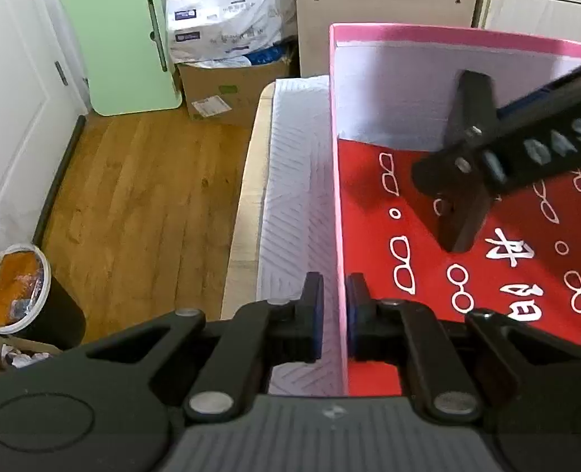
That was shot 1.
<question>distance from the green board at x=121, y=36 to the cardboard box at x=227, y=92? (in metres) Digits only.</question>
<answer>0.4</answer>
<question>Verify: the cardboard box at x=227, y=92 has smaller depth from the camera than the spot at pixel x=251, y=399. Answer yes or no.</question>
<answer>no</answer>
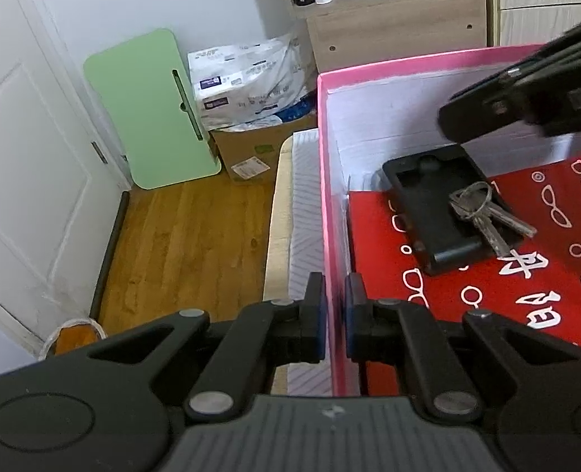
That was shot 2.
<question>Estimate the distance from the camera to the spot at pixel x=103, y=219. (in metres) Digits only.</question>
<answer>1.4</answer>
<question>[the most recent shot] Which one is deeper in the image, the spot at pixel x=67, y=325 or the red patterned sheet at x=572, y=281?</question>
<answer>spot at pixel x=67, y=325</answer>
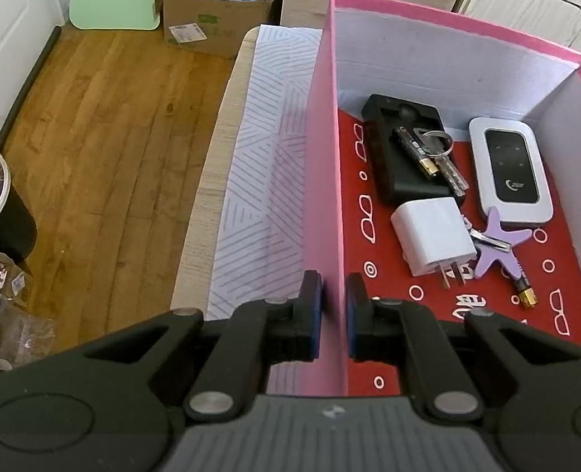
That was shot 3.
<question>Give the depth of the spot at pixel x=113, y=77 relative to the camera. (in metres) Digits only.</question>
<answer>1.2</answer>
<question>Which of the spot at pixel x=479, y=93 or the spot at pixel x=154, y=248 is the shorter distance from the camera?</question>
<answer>spot at pixel x=479, y=93</answer>
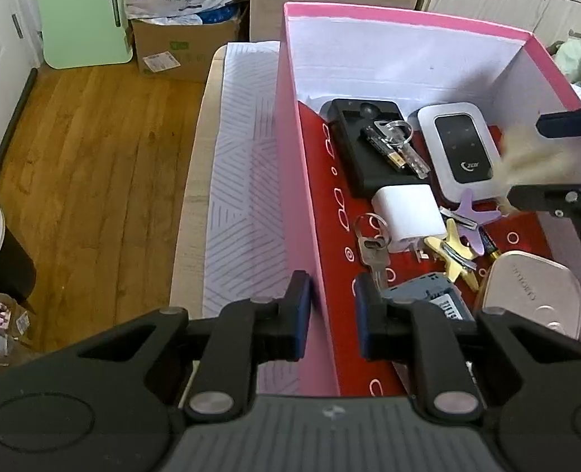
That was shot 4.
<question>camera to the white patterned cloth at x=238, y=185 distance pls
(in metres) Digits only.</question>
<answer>0.3</answer>
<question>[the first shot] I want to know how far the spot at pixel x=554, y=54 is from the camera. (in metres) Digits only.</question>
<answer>0.2</answer>
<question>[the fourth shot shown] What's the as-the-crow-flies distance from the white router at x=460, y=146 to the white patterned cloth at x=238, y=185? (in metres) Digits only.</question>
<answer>0.2</answer>
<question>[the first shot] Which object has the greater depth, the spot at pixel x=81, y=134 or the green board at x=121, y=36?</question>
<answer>spot at pixel x=81, y=134</answer>
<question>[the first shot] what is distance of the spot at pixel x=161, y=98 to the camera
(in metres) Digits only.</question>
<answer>1.4</answer>
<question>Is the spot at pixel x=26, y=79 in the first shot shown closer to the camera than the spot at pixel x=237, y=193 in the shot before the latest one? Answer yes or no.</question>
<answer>no</answer>
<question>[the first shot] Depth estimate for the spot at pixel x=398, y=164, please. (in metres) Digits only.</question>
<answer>0.3</answer>
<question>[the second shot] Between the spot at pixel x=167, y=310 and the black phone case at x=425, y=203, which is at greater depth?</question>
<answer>spot at pixel x=167, y=310</answer>
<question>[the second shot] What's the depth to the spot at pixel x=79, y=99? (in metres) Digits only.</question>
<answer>1.3</answer>
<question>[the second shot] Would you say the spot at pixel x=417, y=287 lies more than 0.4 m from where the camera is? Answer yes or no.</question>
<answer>no</answer>
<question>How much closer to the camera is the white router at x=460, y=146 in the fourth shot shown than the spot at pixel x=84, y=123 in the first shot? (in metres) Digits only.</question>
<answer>1.1</answer>
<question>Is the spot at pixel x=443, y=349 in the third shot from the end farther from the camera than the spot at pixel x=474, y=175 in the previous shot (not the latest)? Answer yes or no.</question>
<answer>no</answer>
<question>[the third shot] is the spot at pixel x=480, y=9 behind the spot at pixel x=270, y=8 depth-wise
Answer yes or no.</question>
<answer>no</answer>
